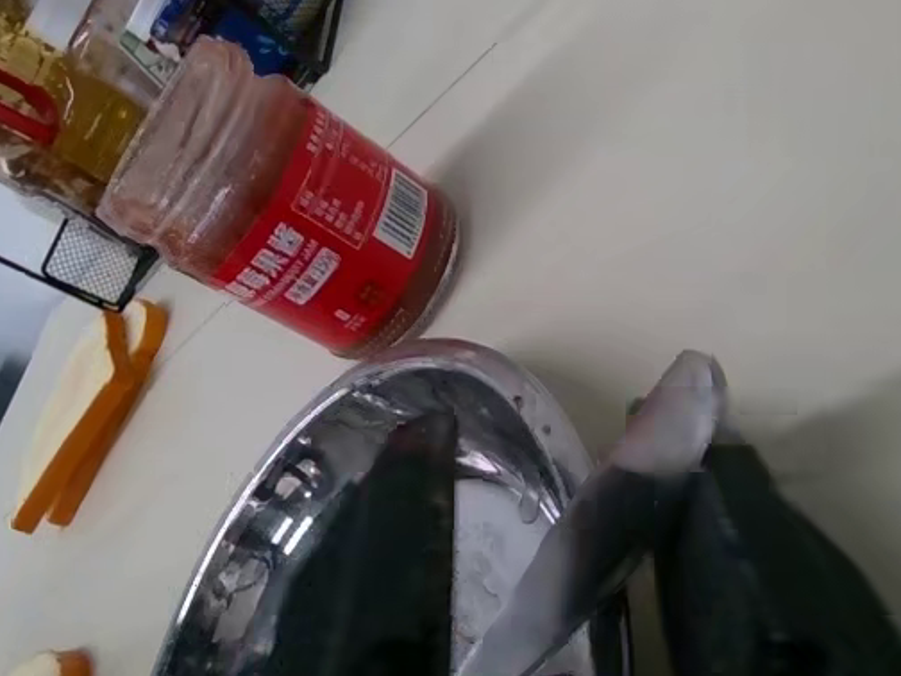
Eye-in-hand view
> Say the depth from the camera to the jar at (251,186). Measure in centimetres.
That's 17.1 centimetres.
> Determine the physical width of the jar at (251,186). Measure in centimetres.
Best guess: 5.5 centimetres.
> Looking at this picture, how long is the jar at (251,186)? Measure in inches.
Looks like 3.4 inches.
